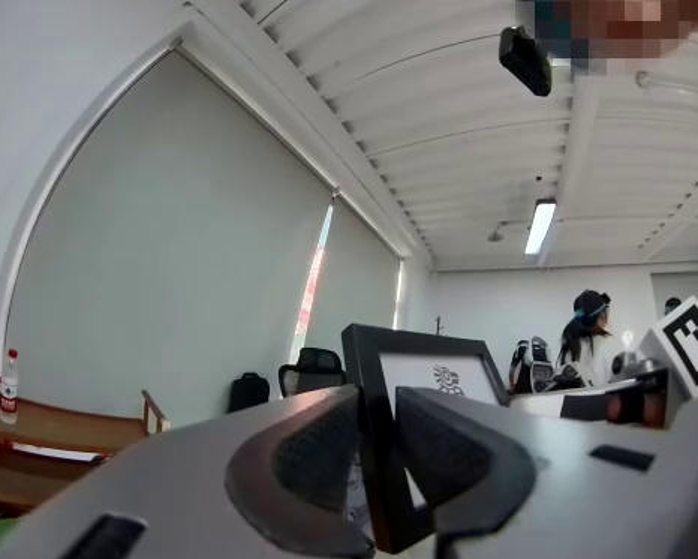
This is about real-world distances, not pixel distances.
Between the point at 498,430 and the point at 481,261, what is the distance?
14.875ft

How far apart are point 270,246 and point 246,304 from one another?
476 millimetres

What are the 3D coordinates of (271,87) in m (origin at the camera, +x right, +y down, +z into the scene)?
(-0.607, -1.398, 1.346)

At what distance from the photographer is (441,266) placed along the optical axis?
13.999 ft

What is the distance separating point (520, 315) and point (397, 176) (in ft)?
10.56

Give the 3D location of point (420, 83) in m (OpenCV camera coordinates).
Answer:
(0.502, -1.516, 1.345)

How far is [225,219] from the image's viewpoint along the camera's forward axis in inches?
55.43

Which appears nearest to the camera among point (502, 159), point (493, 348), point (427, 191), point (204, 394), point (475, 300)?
point (204, 394)

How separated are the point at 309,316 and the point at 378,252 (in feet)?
4.86

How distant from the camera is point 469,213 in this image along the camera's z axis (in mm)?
2744

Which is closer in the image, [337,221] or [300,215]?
[300,215]

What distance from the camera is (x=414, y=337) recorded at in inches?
5.27

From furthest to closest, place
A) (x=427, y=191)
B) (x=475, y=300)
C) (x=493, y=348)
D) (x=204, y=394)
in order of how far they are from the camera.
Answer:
(x=475, y=300) → (x=493, y=348) → (x=427, y=191) → (x=204, y=394)

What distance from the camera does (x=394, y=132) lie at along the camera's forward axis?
186.3cm

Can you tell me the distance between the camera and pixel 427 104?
59.16 inches

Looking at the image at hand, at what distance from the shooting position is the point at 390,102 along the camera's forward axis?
1577 millimetres

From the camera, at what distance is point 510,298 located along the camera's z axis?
3.50 m

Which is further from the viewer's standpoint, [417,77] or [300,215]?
[300,215]

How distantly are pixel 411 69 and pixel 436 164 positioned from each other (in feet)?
3.38

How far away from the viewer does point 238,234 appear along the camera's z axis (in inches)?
58.86

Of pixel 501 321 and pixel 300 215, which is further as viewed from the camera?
pixel 501 321

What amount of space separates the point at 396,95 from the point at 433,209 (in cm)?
166.7

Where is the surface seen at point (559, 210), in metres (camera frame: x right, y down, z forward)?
(2.379, -0.799, 1.873)
